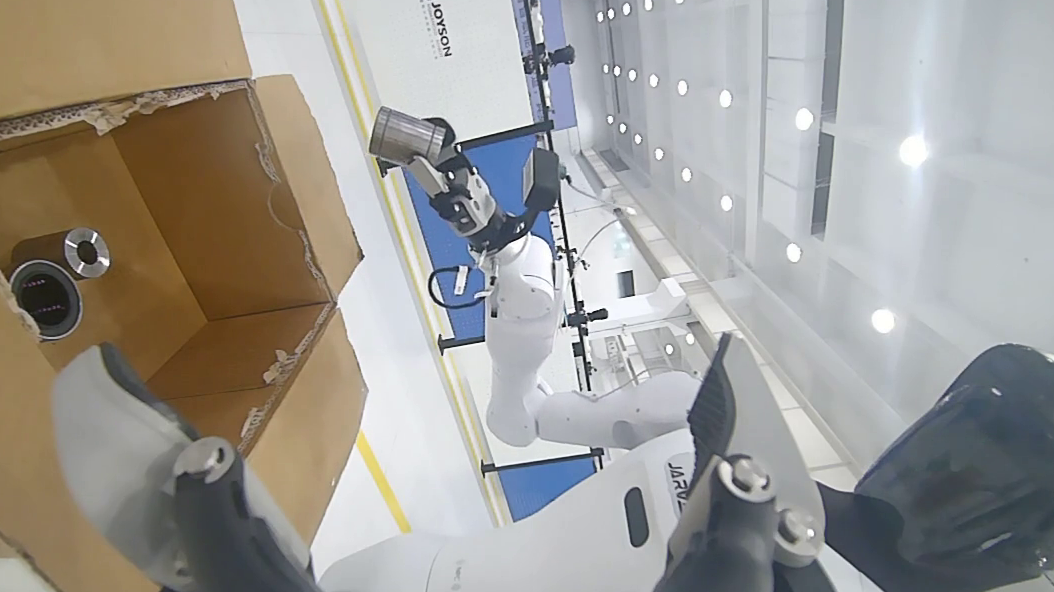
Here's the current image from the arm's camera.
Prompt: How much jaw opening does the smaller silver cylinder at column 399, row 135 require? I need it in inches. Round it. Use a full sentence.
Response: The smaller silver cylinder at column 399, row 135 is approximately 2 in in width.

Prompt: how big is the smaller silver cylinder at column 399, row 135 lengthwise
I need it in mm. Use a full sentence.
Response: Based on the photo, the length of the smaller silver cylinder at column 399, row 135 is estimated at 75 mm.

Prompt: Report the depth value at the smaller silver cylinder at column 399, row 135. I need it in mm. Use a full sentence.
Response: From the viewpoint of this photo, the smaller silver cylinder at column 399, row 135 is 493 mm away.

